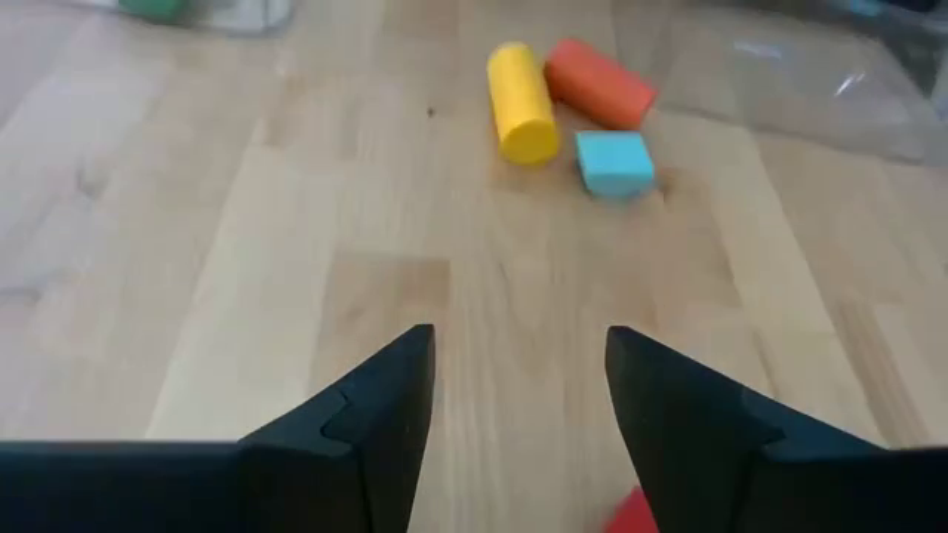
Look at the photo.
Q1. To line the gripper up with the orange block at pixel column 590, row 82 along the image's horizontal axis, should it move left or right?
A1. right

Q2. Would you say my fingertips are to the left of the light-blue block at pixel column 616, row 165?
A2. yes

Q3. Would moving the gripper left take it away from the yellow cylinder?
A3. yes

